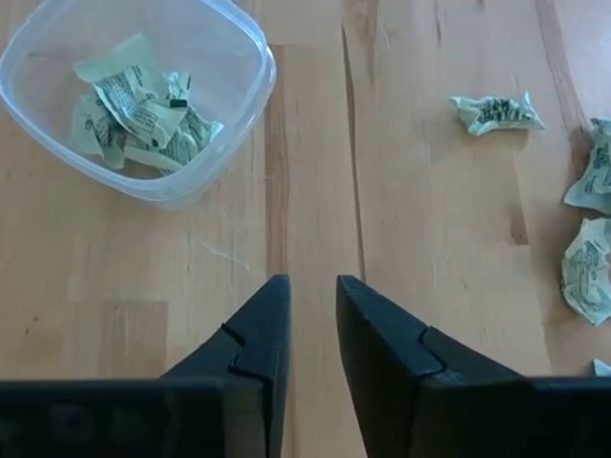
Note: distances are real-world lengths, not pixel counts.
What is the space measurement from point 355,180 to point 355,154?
14mm

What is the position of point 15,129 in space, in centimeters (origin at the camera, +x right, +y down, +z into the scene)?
(-13.7, -4.7, 18.7)

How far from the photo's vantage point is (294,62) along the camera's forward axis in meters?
0.217

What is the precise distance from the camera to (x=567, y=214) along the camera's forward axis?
21.7 cm

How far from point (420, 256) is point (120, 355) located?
14.2cm

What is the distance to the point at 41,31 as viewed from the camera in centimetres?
14.3

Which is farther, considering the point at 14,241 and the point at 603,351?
the point at 603,351

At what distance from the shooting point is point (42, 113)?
0.176m

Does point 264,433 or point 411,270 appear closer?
point 264,433

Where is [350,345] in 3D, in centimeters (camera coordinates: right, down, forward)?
(1.0, 2.5, 9.1)

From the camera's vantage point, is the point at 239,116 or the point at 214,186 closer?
the point at 239,116

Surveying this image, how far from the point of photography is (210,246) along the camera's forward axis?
187 millimetres

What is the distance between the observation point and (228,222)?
0.191m

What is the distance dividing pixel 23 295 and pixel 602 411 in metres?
0.198

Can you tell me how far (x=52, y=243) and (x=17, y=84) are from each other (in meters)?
0.068

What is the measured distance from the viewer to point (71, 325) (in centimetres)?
17.0

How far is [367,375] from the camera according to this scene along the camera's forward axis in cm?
8.1

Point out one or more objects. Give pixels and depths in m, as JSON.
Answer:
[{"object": "filled cup", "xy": [133, 94], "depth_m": 0.170}]
